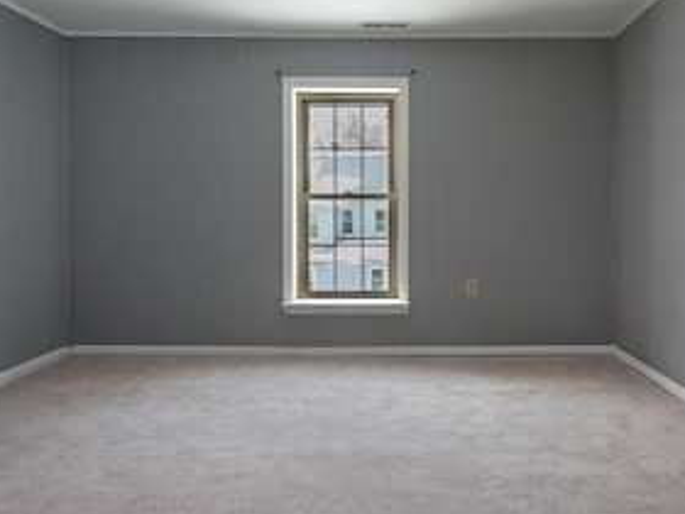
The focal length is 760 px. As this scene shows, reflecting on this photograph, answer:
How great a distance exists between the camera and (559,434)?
11.5ft

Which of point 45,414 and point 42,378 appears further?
point 42,378

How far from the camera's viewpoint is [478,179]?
5.60m

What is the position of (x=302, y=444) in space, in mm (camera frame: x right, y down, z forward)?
(-167, 832, 3459)

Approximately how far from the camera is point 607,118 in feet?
18.0

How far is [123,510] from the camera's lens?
107 inches

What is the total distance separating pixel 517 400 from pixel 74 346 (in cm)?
339

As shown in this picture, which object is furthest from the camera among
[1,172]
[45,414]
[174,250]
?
[174,250]

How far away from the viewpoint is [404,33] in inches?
217

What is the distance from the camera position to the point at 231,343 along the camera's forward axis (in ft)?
19.0

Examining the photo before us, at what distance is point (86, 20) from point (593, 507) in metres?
4.59

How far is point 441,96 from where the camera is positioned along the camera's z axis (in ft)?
18.3

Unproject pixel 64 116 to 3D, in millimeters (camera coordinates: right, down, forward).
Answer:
(-2003, -1037, 5735)

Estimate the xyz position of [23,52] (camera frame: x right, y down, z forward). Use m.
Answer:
(-2.06, -1.34, 5.13)

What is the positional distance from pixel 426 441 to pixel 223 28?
11.3 feet

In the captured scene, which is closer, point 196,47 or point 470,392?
point 470,392

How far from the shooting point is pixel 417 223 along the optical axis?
565 cm

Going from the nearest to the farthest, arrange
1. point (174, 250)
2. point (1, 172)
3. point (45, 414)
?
1. point (45, 414)
2. point (1, 172)
3. point (174, 250)

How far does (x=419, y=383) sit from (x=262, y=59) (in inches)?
104

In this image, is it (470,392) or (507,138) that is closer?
(470,392)

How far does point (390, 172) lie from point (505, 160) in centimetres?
88

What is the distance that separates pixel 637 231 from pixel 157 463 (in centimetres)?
337

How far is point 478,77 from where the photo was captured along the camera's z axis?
18.2 feet
